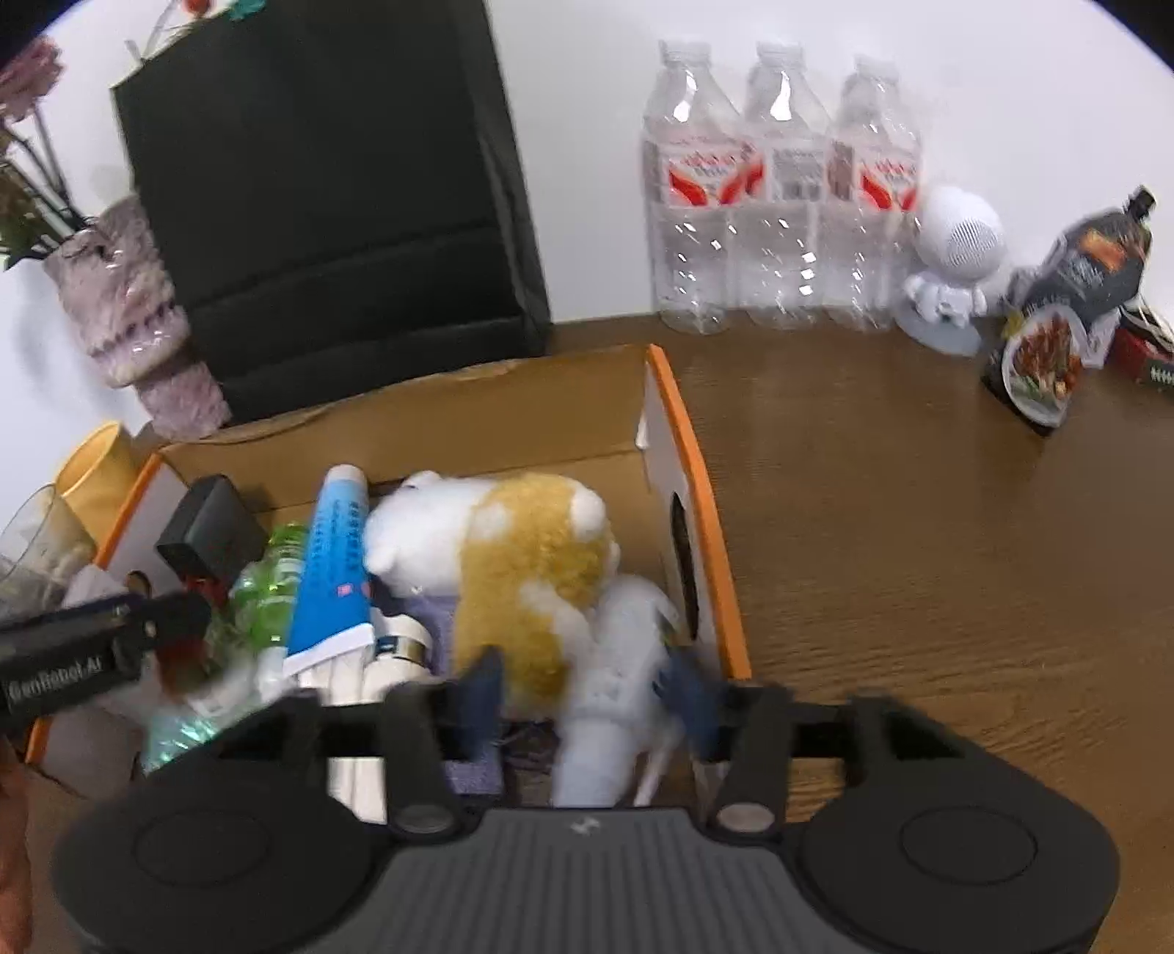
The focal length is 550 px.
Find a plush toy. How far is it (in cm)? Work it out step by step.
Position in the image: (540, 551)
Edges: (460, 571), (588, 614)
Size in the image = √((588 - 460)² + (614 - 571)²) = 135 px
True size ≈ 5.3 cm
Distance from the camera = focal length × true size / size in the image = 550 × 5.3 / 135 = 21.6 cm
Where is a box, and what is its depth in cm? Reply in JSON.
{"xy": [605, 419], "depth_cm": 29.2}
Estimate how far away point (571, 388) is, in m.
0.275
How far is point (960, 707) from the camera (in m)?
0.189
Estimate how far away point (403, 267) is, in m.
0.290
